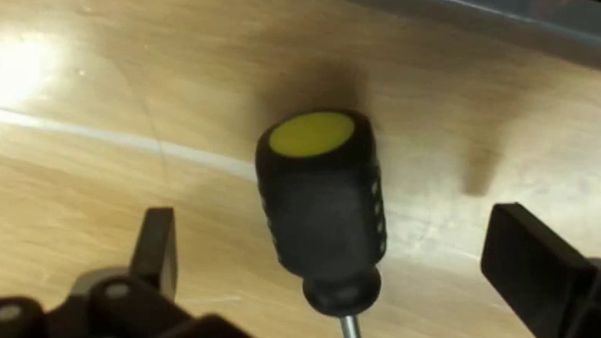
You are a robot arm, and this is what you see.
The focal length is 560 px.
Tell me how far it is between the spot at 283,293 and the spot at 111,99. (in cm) 9.2
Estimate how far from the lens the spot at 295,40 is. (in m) 0.156
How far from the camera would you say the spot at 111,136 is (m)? 0.173
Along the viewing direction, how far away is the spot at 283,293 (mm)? 204
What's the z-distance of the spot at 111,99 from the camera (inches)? 6.6
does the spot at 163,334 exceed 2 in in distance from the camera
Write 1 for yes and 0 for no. 1
